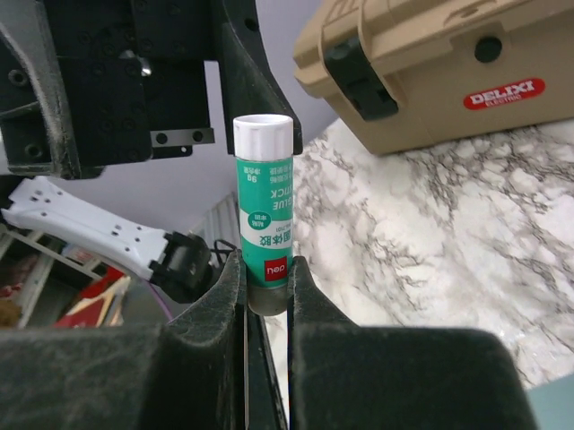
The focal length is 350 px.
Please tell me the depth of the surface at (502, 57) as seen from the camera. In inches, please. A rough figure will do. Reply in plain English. From the viewpoint of this photo, the surface at (502, 57) is 14 in away.
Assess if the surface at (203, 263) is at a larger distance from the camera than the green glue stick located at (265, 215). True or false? True
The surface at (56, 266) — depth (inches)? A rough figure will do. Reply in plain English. In this image, the depth of the surface at (56, 266) is roughly 102 in.
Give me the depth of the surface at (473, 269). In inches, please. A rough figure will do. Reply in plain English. The z-distance from the camera to the surface at (473, 269) is 14 in.
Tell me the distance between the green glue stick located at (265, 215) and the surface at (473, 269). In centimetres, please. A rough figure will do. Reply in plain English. Measured in 3D, the distance from the green glue stick located at (265, 215) to the surface at (473, 269) is 32 cm.
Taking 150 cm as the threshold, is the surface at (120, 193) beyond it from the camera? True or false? False
